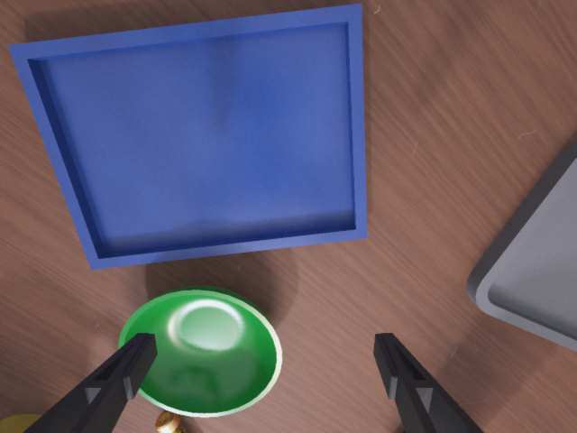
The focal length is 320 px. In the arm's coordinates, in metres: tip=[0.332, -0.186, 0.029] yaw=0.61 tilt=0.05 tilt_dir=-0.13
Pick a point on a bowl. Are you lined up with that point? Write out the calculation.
Bowl: at (206, 351)
Spot straight below the gripper: (268, 261)
Gap right in the picture ≈ -0.044 m
Gap up in the picture ≈ -0.065 m
Picture right, in the arm's axes = (cos(yaw), sin(yaw)) = (cos(0.61), sin(0.61)) = (0.820, 0.573)
Picture up, in the arm's axes = (-sin(yaw), cos(yaw)) = (-0.573, 0.820)
Move = gap right × picture right + gap up × picture up = -0.044 × (0.820, 0.573) + (-0.065) × (-0.573, 0.820) = (0.001, -0.079) m
Target = tip + move = (0.332, -0.186) + (0.001, -0.079) = (0.333, -0.265) m
Length of the move = √(0.001² + (-0.079)²) = 0.079 m
Lined up (within 0.02 m)? 0.079 ≥ 0.02, so no
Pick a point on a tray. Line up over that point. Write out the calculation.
Tray: at (206, 134)
Spot straight below the gripper: (268, 261)
Gap right in the picture ≈ -0.031 m
Gap up in the picture ≈ 0.078 m
Picture right, in the arm's axes = (cos(yaw), sin(yaw)) = (cos(0.61), sin(0.61)) = (0.820, 0.573)
Picture up, in the arm's axes = (-sin(yaw), cos(yaw)) = (-0.573, 0.820)
Move = gap right × picture right + gap up × picture up = -0.031 × (0.820, 0.573) + 0.078 × (-0.573, 0.820) = (-0.070, 0.046) m
Target = tip + move = (0.332, -0.186) + (-0.070, 0.046) = (0.262, -0.140) m
Length of the move = √((-0.070)² + 0.046²) = 0.084 m
Lined up before the move (within 0.02 m)? 0.084 ≥ 0.02, so no
